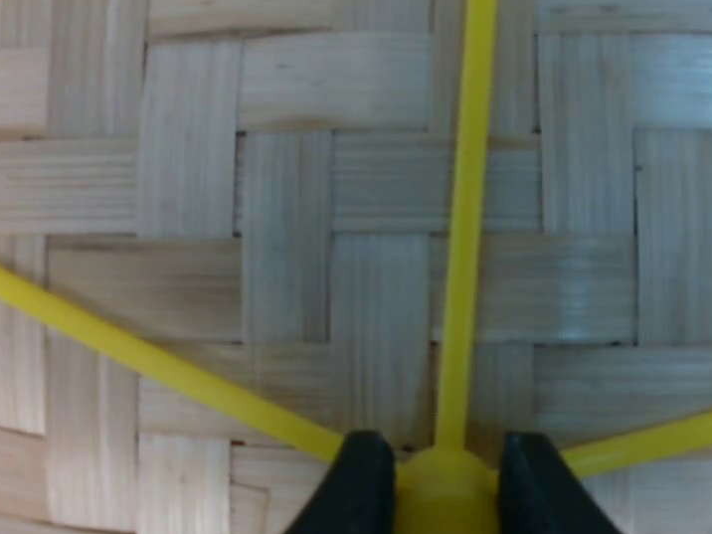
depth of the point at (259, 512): 12.1 centimeters.
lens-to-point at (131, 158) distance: 12.0 centimeters.
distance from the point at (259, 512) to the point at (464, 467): 3.0 centimeters.
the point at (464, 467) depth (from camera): 10.9 centimeters.
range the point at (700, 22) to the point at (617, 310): 3.7 centimeters.
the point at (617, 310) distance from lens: 11.2 centimeters.
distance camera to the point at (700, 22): 10.9 centimeters.
